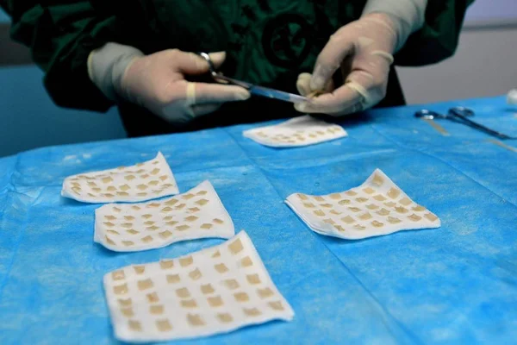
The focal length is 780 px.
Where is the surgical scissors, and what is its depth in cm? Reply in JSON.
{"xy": [252, 86], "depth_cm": 93.4}
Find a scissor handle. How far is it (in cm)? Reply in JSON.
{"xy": [220, 75], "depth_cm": 97.1}
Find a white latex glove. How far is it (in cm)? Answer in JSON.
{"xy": [160, 80], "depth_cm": 93.1}
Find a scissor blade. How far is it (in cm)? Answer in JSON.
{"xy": [277, 94], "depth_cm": 91.7}
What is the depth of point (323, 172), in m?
0.840
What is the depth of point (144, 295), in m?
0.653
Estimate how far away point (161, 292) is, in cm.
65.5
